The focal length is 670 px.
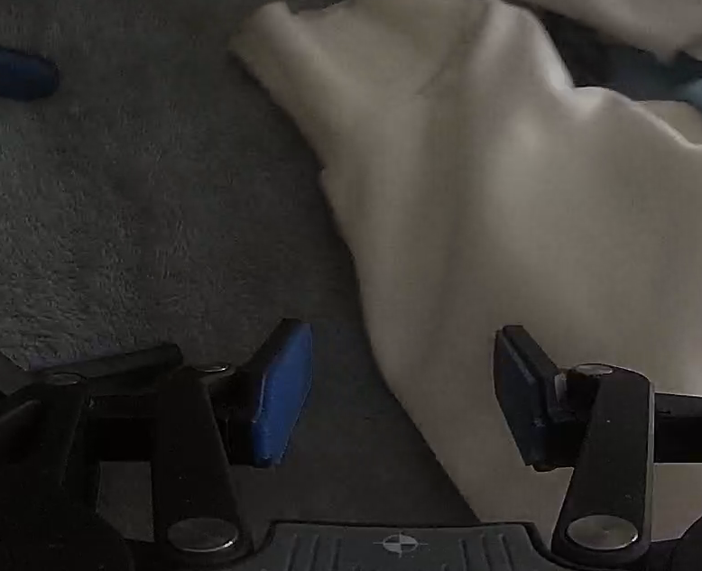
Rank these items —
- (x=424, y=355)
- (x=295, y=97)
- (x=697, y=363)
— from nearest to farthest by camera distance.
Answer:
(x=697, y=363), (x=424, y=355), (x=295, y=97)

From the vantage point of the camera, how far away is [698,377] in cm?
13.9

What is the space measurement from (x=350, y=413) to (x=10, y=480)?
4.75 inches

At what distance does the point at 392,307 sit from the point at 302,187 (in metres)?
0.055

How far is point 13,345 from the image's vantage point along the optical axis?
15.8 cm

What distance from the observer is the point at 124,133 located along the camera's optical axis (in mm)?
189

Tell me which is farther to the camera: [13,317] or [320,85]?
[320,85]

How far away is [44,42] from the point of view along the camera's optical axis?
0.621ft

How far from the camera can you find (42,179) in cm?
17.5

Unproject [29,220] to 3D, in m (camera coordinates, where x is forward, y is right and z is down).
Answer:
(0.170, -0.088, -0.015)

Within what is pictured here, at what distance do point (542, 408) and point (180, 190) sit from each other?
12.6 cm

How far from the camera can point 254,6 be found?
0.748ft

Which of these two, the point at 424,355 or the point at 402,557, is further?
the point at 424,355

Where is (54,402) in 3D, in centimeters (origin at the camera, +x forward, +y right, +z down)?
(9.1, -4.3, 1.8)

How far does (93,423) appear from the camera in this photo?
0.303 feet

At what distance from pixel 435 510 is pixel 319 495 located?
0.031 meters

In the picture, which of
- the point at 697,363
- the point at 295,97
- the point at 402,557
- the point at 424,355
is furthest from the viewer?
the point at 295,97

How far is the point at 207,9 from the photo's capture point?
0.219 m

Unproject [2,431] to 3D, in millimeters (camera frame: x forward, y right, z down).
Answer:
(83, -48, 21)

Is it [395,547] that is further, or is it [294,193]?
[294,193]

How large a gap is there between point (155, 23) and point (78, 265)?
0.295 ft

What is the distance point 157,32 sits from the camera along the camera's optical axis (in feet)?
0.681

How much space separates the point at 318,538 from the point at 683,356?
0.352ft
